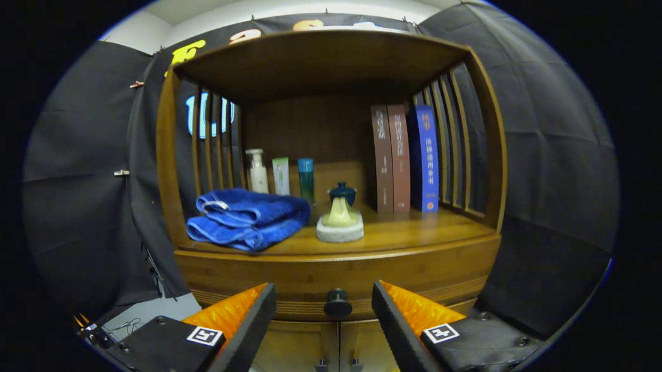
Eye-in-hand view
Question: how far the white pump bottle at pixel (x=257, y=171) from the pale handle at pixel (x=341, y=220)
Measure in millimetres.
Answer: 306 mm

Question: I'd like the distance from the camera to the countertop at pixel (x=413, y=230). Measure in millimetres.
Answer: 312 mm

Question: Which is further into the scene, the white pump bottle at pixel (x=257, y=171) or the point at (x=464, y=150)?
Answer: the white pump bottle at pixel (x=257, y=171)

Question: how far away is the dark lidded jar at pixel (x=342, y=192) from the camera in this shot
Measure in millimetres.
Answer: 482 mm

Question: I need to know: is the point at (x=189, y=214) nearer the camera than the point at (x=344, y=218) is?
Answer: no

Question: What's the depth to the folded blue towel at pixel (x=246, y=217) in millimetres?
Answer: 299 mm

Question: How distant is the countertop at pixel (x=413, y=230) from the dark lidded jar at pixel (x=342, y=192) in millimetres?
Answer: 211 mm

